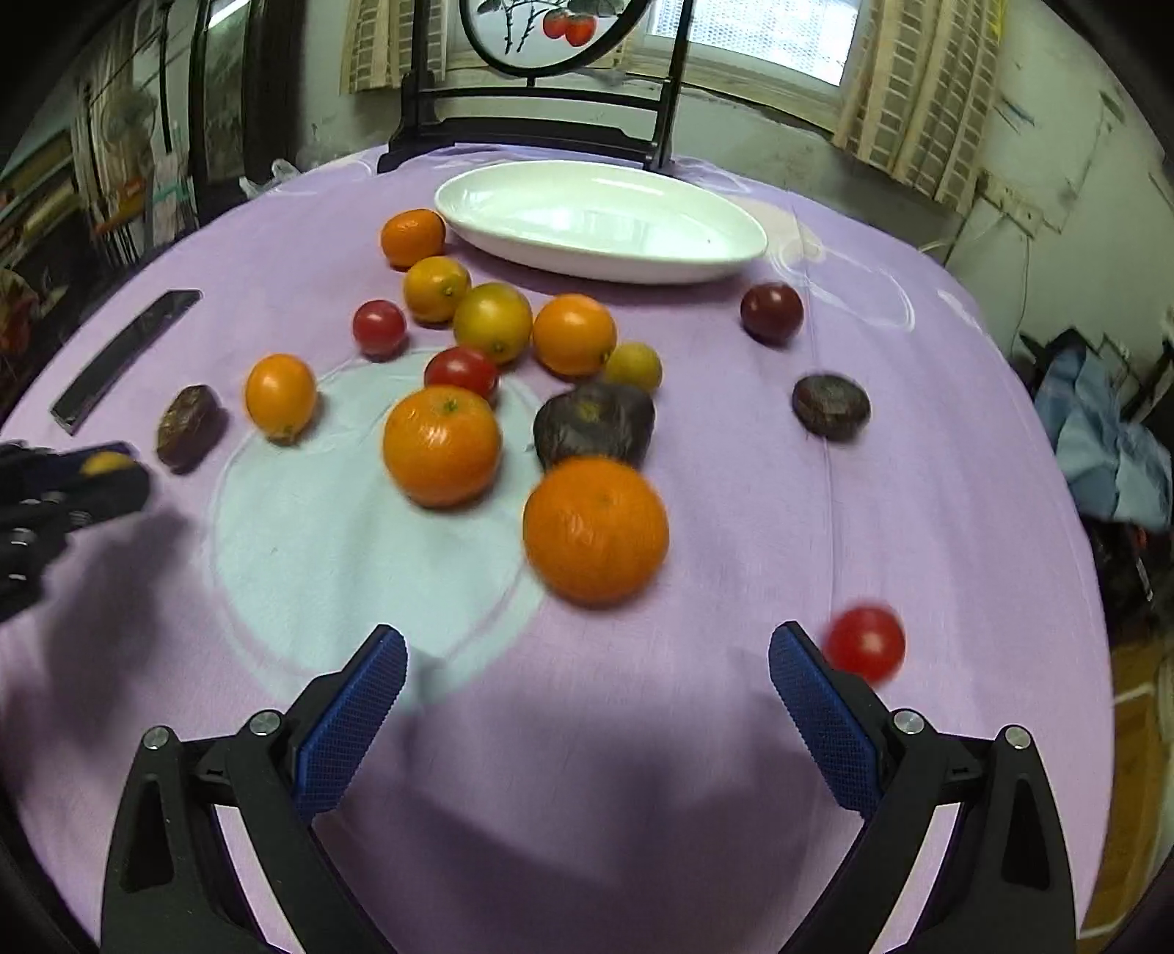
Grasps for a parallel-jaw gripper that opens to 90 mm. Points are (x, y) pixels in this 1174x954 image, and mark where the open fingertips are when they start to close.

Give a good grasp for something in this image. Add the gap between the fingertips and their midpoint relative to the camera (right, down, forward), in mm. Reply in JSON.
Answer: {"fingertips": [[346, 316], [420, 363]], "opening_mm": 72, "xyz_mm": [-106, -82, 199]}

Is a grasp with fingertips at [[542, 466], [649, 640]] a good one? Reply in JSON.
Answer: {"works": true}

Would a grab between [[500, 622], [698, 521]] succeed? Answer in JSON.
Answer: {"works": true}

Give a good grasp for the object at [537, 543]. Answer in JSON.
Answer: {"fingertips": [[492, 522], [692, 567]]}

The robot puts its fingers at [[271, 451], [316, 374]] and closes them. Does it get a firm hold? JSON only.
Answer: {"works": true}

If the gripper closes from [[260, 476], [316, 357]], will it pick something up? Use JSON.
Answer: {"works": true}

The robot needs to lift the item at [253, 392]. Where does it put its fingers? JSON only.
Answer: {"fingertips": [[236, 442], [339, 376]]}

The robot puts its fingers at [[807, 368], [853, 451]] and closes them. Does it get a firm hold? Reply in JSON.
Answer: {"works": true}

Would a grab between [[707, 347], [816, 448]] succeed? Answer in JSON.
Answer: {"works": false, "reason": "misses"}

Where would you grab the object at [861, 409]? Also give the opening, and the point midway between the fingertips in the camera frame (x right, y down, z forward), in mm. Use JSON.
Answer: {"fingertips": [[812, 361], [853, 465]], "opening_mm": 77, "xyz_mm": [124, -48, 206]}

